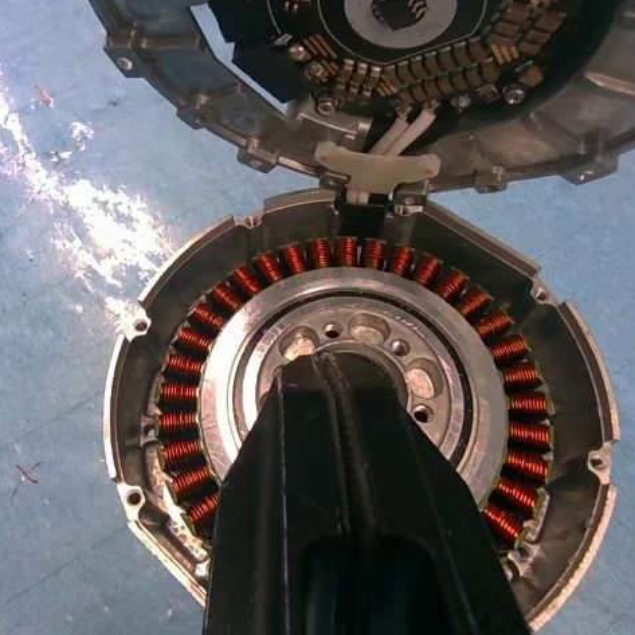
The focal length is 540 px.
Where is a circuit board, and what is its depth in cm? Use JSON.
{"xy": [380, 51], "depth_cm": 8.9}
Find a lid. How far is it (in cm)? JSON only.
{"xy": [502, 87], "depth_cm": 9.0}
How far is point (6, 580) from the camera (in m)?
0.126
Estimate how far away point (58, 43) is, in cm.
20.3
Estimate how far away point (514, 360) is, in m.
0.115
